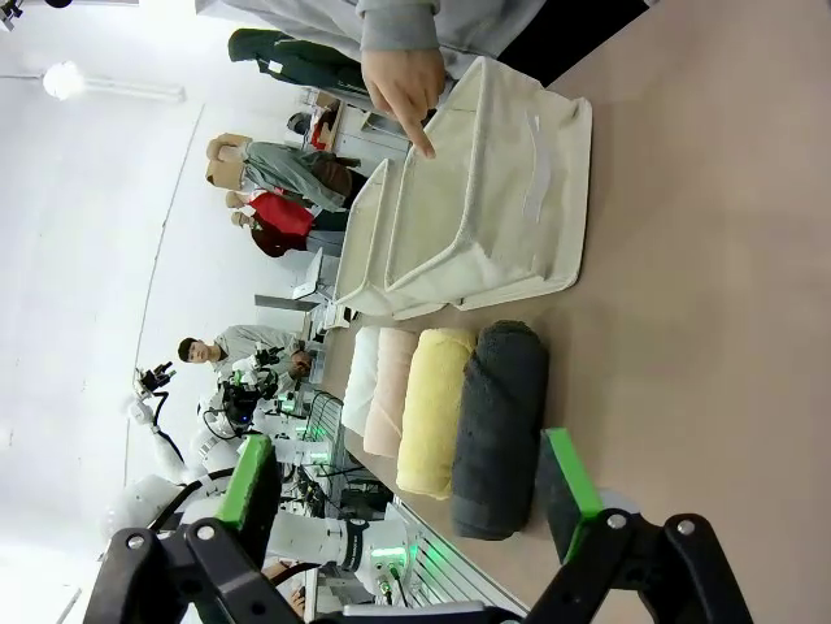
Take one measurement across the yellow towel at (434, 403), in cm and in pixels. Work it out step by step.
True size ~ 20.7 cm
Edge pixels: (419, 493), (447, 328)
Apparent size = sqrt((447 - 419)**2 + (493 - 328)**2) = 167 px
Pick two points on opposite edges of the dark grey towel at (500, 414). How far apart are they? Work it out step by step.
True size ~ 20.7 cm
Edge pixels: (484, 538), (513, 321)
Apparent size = sqrt((513 - 484)**2 + (538 - 321)**2) = 219 px
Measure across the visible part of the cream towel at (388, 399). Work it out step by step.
True size ~ 20.4 cm
Edge pixels: (379, 454), (400, 331)
Apparent size = sqrt((400 - 379)**2 + (454 - 331)**2) = 125 px
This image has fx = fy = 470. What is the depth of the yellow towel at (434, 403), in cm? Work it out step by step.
Depth = focal length * true size / apparent size = 470 * 20.7 / 167 = 58.3 cm
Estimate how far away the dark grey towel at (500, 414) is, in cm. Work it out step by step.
Depth = focal length * true size / apparent size = 470 * 20.7 / 219 = 44.4 cm
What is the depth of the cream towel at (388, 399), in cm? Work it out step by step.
Depth = focal length * true size / apparent size = 470 * 20.4 / 125 = 76.7 cm
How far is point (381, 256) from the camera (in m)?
0.692
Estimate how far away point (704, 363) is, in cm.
28.1
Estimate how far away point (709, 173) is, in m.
0.296
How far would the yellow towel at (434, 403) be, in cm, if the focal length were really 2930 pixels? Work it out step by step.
Depth = focal length * true size / apparent size = 2930 * 20.7 / 167 = 363.2 cm
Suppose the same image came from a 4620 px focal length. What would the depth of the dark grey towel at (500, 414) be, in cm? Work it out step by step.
Depth = focal length * true size / apparent size = 4620 * 20.7 / 219 = 436.7 cm
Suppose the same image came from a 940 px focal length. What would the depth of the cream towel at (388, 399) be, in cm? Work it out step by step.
Depth = focal length * true size / apparent size = 940 * 20.4 / 125 = 153.4 cm
